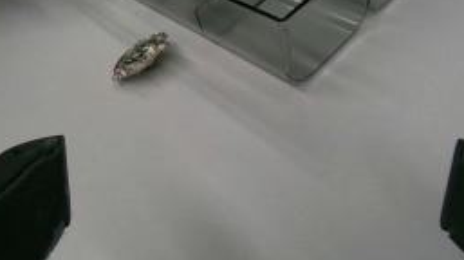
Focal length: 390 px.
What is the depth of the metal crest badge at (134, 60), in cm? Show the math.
Actual size ≈ 3.9 cm
Edges: (113, 79), (167, 34)
Apparent size = √((167 - 113)² + (79 - 34)²) = 70 px
Distance = focal length × actual size / apparent size = 390 × 3.9 / 70 = 21.7 cm
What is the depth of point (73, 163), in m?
0.194
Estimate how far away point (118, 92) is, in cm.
21.7
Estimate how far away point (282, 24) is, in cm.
15.2
